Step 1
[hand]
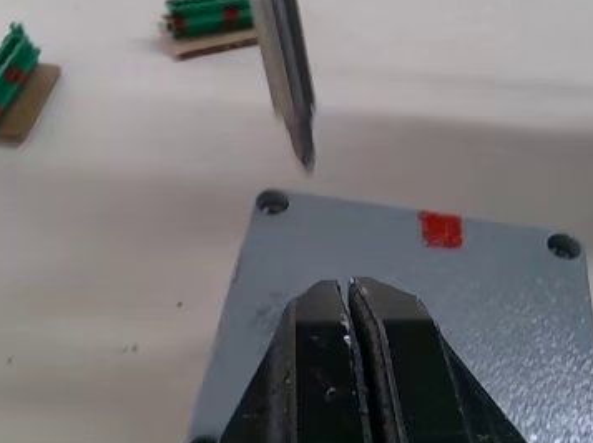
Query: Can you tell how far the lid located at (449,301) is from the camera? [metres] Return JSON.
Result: {"value_m": 0.132}
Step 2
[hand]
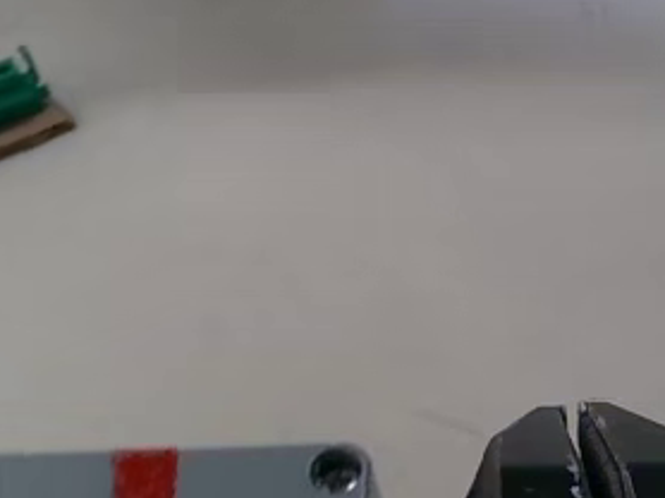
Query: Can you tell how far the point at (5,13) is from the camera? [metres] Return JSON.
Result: {"value_m": 0.325}
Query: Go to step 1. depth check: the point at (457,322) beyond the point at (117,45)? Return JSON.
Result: {"value": false}
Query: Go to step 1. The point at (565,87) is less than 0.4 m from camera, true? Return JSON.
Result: {"value": true}
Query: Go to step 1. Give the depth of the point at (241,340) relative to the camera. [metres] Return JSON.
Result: {"value_m": 0.123}
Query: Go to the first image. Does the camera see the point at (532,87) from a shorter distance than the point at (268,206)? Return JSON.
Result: {"value": false}
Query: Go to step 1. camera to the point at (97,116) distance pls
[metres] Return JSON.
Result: {"value_m": 0.249}
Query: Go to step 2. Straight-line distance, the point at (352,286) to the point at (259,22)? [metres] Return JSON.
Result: {"value_m": 0.113}
